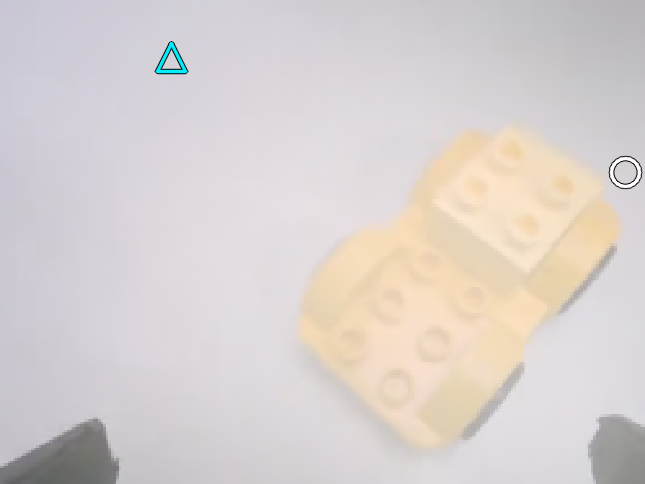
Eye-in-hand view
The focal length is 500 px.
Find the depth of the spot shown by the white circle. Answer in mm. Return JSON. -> {"value_mm": 181}
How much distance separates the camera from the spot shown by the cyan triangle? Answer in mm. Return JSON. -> {"value_mm": 223}
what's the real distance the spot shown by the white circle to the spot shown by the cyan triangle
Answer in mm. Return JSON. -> {"value_mm": 192}
